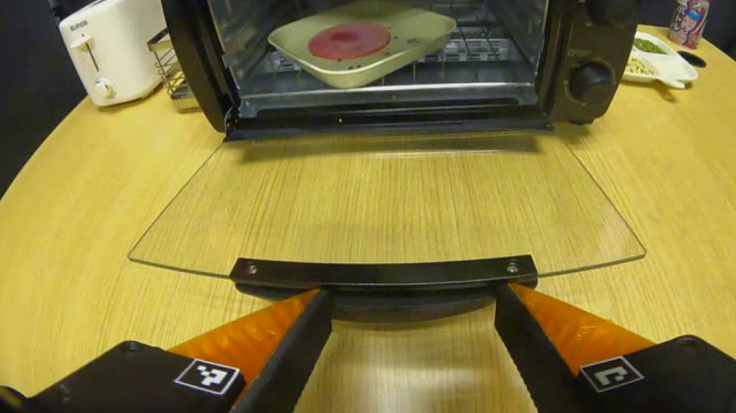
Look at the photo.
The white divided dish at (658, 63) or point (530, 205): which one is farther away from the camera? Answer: the white divided dish at (658, 63)
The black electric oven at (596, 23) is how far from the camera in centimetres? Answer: 16.6cm
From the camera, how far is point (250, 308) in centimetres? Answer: 19.9cm
